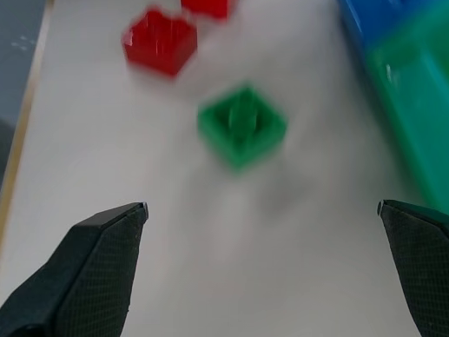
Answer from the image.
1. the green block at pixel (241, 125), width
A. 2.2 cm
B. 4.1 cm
B. 4.1 cm
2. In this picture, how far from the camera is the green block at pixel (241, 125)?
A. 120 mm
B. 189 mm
B. 189 mm
